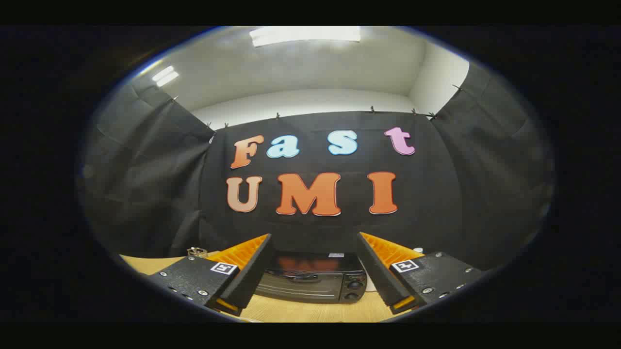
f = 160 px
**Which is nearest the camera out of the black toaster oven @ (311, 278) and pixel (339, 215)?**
The black toaster oven @ (311, 278)

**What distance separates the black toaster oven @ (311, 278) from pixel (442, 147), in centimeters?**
Approximately 116.1cm

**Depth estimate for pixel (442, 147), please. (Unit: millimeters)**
Approximately 798mm

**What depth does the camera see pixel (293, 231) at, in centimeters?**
Approximately 80.0cm

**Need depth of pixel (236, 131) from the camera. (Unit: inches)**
Approximately 44.9in

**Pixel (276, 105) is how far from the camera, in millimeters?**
Approximately 2212mm

